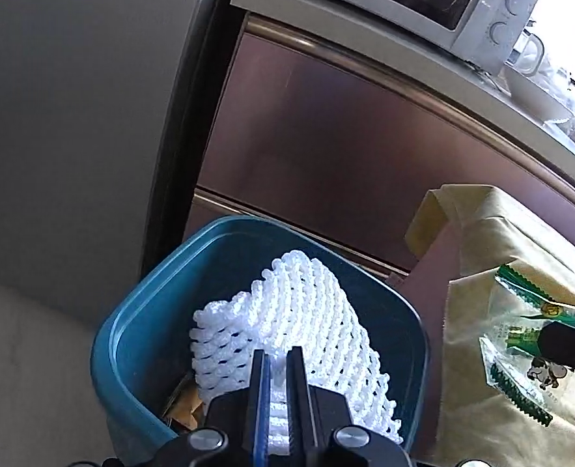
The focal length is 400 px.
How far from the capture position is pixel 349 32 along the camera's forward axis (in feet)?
1.677

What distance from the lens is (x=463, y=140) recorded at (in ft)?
1.897

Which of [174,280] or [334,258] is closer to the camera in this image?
[174,280]

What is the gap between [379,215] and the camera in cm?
68.7

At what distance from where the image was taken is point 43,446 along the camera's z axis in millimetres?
630

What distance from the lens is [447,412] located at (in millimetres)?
216

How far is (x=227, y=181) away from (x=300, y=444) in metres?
0.642

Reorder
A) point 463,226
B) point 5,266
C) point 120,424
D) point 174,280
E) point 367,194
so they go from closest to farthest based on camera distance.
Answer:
point 120,424 < point 174,280 < point 463,226 < point 367,194 < point 5,266

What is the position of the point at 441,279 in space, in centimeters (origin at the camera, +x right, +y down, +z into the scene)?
(17.4, 4.9, 42.6)

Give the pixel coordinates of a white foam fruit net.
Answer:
(297, 320)

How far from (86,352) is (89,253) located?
28.4 centimetres

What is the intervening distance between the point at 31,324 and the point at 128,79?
673 mm

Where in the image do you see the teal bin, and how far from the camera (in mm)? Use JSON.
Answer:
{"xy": [134, 339], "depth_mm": 235}

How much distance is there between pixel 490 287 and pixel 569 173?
46.8 centimetres

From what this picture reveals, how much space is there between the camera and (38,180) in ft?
2.041

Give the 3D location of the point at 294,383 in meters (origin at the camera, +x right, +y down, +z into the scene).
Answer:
(0.002, 0.039, 0.100)

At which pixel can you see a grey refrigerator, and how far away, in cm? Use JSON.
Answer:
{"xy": [62, 33], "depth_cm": 45.9}

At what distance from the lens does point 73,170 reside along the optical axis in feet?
1.972

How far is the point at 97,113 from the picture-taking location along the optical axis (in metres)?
0.534

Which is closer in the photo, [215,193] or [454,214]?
[454,214]
